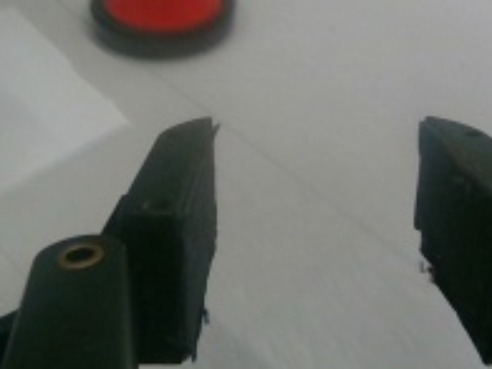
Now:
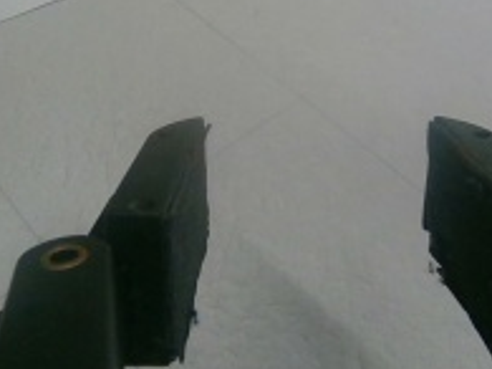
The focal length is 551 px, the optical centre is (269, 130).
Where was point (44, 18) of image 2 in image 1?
[101, 155]
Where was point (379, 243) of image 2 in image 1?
out of view
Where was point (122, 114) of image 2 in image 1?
hidden
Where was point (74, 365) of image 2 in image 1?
on the gripper
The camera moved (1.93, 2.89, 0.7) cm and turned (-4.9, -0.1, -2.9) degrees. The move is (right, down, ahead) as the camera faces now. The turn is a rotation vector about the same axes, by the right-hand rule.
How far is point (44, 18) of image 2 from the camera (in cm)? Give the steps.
Same point in image 1: (101, 155)
Lens distortion: small
Without the rotation = (101, 155) rotated by (4.9, 0.1, 2.9) degrees = (102, 99)
Shift in y = 99 − 18 = 81 px
Pixels from centre = 99 − 130 = -31 px
Depth = (focal length × move down − pixels from centre × move ahead) ÷ shift = (551 × 2.89 − (-31) × 0.7) ÷ 81 = (1592.39 − (-21.7)) ÷ 81 = 1614.09 ÷ 81 = 19.9 cm
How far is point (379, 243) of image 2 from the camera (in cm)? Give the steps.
Same point in image 1: out of view, so can't triangulate
Estimated depth ≈ 15.3 cm
